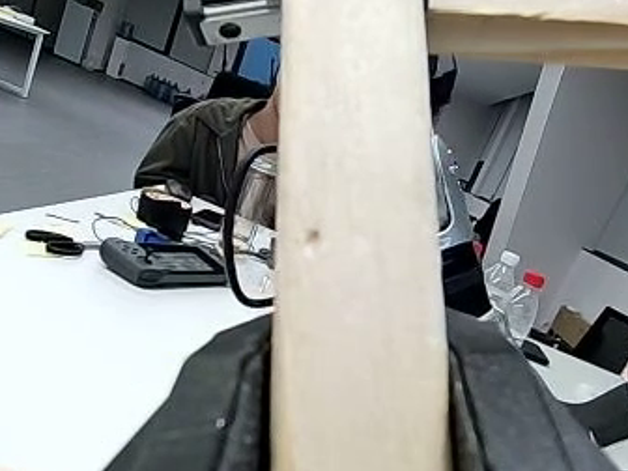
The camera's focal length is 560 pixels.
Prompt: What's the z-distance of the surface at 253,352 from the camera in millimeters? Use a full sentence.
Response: Along the camera's viewing axis, the surface at 253,352 is 72mm out.

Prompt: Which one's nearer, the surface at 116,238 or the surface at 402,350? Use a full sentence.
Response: Between the surface at 116,238 and the surface at 402,350, the one closer to the camera is the surface at 402,350.

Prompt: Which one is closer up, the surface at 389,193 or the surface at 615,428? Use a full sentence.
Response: For the surface at 389,193 versus the surface at 615,428, closer to the camera is the surface at 389,193.

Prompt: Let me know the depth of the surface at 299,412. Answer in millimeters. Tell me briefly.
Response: The surface at 299,412 appears at a camera distance of 64mm.

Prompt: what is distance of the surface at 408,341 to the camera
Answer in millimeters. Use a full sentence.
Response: From the viewpoint of this photo, the surface at 408,341 is 67mm away.

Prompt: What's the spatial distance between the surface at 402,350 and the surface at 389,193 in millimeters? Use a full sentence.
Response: In the real scene, the surface at 402,350 and the surface at 389,193 are separated by 22mm, point to point.

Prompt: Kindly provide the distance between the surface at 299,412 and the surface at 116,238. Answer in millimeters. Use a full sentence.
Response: The distance of the surface at 299,412 from the surface at 116,238 is about 775mm.

